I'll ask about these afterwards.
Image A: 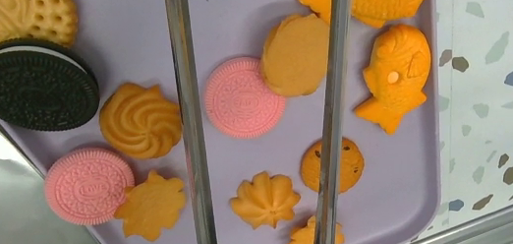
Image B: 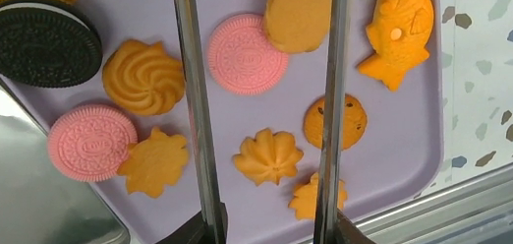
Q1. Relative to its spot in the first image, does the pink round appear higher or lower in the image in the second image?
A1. higher

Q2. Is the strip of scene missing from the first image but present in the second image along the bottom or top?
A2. bottom

